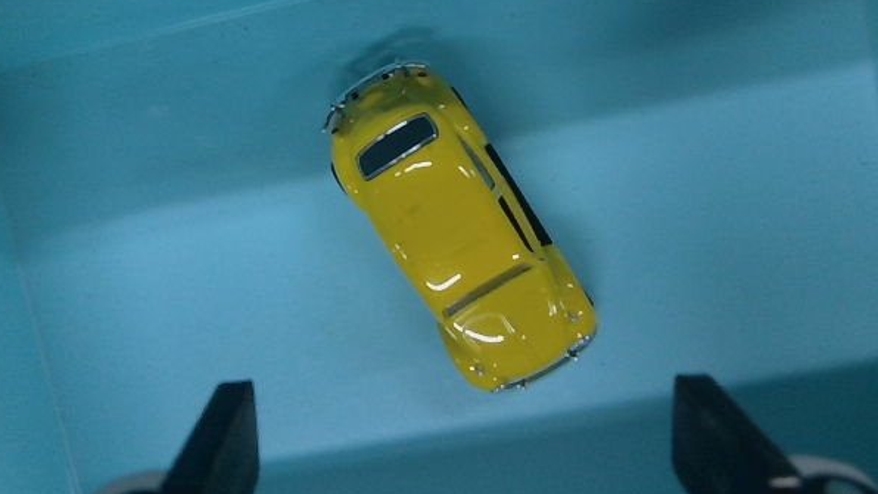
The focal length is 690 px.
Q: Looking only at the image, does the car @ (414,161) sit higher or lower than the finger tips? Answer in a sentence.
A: The car @ (414,161) is higher in the image.
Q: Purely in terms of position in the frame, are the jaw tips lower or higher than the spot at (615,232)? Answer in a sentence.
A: The jaw tips are lower in the frame.
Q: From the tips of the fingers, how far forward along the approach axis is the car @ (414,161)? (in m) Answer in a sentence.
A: Measured along the approach axis, the fingertips are short of the car @ (414,161) by 0.046m.
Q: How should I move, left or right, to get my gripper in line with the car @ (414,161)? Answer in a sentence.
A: With respect to the fingers, the car @ (414,161) is located on the left.
